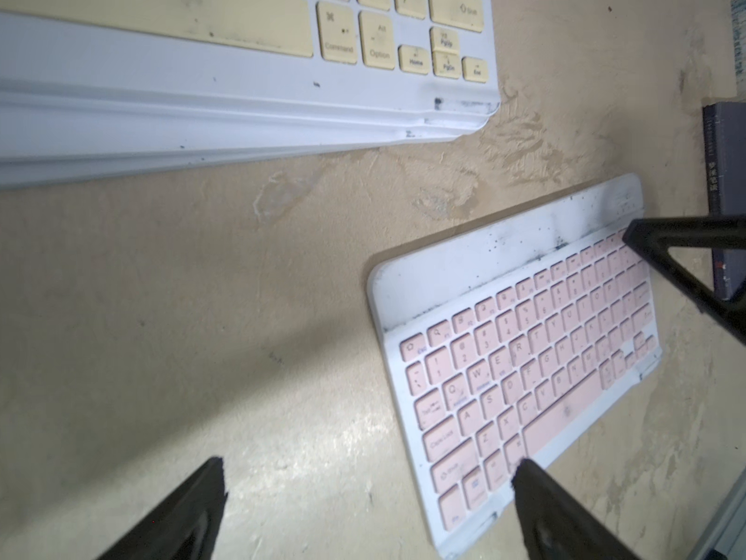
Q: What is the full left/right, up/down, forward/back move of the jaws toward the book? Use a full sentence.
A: Measured from the fingertips in the gripper frame, the book lies 13.7 inches right, 2.8 inches up and 10.3 inches forward.
